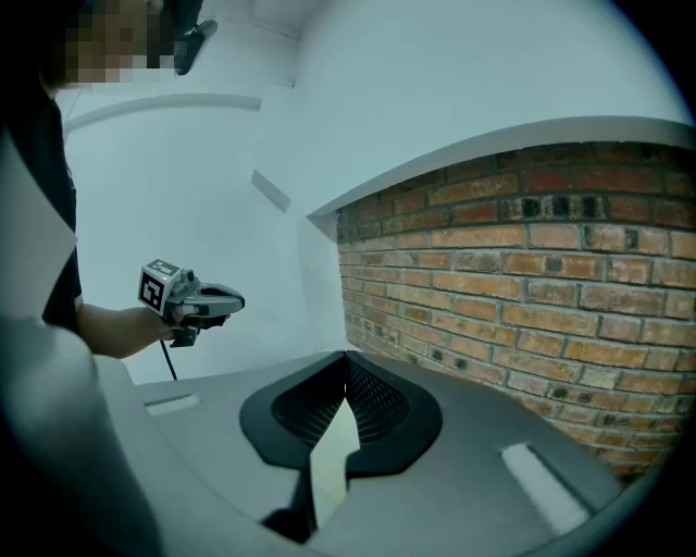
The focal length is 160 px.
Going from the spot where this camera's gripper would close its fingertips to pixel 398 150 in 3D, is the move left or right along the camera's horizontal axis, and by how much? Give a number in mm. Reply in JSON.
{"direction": "right", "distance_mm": 109}

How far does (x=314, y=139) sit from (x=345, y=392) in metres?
0.755

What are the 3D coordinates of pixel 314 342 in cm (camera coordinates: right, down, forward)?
(-18.3, 35.2, 79.3)

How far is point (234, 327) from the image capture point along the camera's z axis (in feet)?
2.227

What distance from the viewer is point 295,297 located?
83.6 centimetres

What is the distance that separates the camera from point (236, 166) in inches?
24.59

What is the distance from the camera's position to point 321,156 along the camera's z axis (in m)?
0.523

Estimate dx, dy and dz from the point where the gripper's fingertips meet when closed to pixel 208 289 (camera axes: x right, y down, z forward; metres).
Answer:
(-0.268, -0.021, 0.152)

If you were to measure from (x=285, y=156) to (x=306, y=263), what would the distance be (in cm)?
52.8

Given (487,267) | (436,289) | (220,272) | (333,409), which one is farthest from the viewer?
(220,272)

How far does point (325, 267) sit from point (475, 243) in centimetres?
63.0

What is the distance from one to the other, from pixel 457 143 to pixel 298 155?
65.9 centimetres

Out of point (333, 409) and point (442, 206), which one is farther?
point (442, 206)

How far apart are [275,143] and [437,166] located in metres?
0.765

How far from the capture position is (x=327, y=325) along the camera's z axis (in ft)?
2.712

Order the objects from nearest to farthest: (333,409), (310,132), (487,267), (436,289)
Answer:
1. (333,409)
2. (487,267)
3. (436,289)
4. (310,132)

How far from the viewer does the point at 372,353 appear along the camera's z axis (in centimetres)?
70.6

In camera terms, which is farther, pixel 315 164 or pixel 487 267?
pixel 315 164

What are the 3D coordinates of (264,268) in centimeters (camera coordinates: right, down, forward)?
(-42.1, -2.6, 75.2)

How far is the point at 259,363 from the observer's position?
0.745 metres

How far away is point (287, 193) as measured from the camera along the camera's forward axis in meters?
0.665

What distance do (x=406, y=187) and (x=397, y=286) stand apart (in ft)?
1.075

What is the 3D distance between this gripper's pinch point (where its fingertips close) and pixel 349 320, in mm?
739

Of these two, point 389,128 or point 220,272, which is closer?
point 389,128

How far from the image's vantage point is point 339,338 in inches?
34.23

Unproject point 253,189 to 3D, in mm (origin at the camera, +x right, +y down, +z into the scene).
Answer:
(-475, -412, 688)

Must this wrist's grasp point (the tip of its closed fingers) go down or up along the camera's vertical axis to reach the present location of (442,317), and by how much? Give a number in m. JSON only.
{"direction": "down", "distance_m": 0.074}
